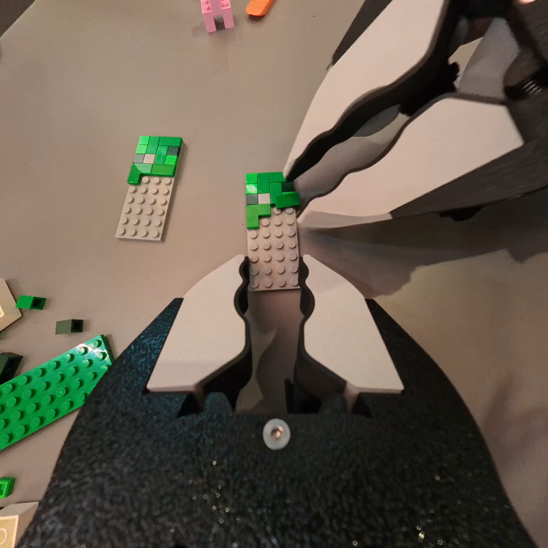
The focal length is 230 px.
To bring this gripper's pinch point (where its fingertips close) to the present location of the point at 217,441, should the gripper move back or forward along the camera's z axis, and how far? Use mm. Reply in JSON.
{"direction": "back", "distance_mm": 96}

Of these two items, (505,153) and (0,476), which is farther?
(0,476)

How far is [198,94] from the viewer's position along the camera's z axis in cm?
18.6

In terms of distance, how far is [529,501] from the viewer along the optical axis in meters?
0.111

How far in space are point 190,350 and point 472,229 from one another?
6.95 inches

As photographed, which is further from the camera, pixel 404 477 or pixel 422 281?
pixel 422 281

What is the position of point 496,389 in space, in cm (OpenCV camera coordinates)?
(11.9, 6.2, 12.3)

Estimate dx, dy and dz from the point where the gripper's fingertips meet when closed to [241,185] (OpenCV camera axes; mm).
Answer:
(-23, -54, 20)

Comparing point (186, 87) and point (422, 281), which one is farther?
point (186, 87)

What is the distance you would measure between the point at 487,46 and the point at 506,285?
0.393 feet

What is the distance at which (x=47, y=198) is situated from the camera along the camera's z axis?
0.171 m

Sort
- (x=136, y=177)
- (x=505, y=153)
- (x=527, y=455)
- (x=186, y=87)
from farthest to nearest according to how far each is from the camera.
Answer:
(x=186, y=87), (x=136, y=177), (x=527, y=455), (x=505, y=153)

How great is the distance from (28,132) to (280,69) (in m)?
0.212

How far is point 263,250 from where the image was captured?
147mm

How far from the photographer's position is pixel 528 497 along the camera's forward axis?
0.365ft

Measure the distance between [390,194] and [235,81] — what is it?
0.571 ft

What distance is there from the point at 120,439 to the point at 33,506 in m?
0.138

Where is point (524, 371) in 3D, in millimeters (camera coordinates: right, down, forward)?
(136, 53, 124)

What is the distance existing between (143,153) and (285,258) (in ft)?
0.430

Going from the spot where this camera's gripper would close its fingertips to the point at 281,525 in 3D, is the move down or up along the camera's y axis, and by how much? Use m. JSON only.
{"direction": "down", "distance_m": 0.051}

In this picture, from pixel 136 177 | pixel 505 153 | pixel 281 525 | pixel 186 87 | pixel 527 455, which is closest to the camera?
pixel 281 525

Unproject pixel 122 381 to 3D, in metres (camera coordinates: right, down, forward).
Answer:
(-0.042, 0.030, 0.063)

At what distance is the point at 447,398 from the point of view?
0.198 ft

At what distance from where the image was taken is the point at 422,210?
88 millimetres

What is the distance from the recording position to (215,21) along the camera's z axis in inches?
8.04

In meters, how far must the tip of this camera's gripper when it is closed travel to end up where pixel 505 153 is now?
0.106

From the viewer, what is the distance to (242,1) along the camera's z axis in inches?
8.24
